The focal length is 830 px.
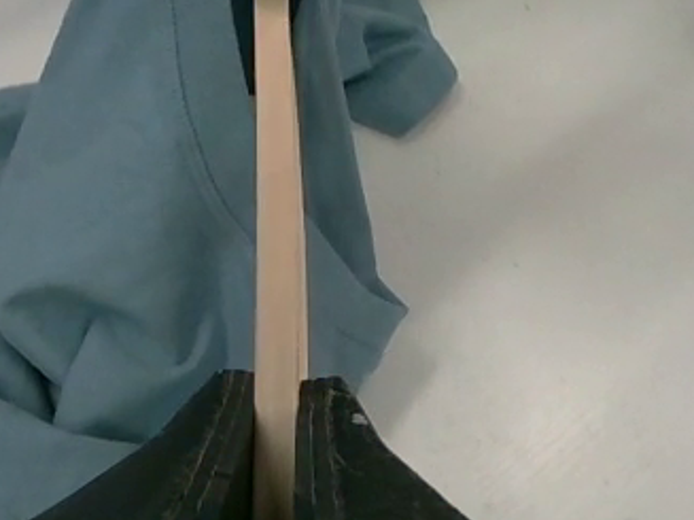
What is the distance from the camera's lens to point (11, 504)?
0.30 metres

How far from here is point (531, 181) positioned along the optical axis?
1.505ft

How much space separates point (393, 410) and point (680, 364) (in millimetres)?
140

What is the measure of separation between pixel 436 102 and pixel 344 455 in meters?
0.40

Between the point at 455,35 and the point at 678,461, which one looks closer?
the point at 678,461

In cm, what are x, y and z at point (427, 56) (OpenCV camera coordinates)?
(4.5, -11.4, 47.5)

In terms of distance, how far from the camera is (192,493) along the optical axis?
0.09 meters

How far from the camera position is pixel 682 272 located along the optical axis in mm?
429

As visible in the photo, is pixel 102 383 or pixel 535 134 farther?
pixel 535 134

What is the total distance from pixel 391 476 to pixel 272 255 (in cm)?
5.6

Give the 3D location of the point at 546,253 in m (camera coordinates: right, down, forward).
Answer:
(0.102, -0.003, 0.432)

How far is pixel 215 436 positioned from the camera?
107 millimetres

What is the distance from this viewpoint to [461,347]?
398 millimetres

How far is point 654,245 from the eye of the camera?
439 mm

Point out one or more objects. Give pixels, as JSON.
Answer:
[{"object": "plain dusty teal-blue cloth t-shirt", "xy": [94, 253]}, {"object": "thin tan wood-coloured hanger", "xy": [270, 94]}]

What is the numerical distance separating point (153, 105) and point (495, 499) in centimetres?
21.8

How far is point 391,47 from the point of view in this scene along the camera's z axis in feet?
1.53

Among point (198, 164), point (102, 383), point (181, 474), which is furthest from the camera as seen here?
point (102, 383)
